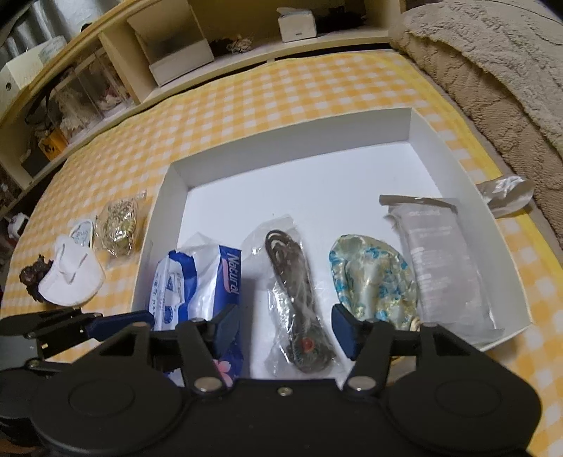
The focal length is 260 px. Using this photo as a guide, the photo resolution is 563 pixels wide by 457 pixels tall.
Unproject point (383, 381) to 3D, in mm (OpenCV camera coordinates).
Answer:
(24, 34, 56)

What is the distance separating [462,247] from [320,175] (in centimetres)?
17.4

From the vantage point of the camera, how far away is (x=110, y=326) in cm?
15.9

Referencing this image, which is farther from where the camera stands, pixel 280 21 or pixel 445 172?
pixel 280 21

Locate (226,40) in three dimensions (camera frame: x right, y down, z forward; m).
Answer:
(-0.177, -0.584, 0.570)

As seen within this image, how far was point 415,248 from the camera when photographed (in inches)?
7.63

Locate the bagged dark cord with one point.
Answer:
(299, 302)

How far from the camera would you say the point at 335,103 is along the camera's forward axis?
365 millimetres

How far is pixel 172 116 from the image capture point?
1.531ft

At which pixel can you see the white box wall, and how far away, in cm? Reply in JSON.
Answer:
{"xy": [454, 161], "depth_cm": 20.6}

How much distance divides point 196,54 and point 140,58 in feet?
0.547

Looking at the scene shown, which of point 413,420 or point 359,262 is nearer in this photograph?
point 413,420

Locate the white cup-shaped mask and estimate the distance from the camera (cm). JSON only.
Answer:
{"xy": [72, 281], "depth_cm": 29.2}

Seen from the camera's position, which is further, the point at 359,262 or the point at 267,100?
the point at 267,100

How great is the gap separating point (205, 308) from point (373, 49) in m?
0.671

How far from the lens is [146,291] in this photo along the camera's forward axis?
0.734ft

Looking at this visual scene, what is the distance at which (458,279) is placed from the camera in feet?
0.571

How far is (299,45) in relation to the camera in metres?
0.481

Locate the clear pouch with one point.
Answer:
[443, 260]

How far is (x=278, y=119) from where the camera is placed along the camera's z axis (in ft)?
1.220

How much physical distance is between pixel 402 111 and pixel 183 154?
33.3cm
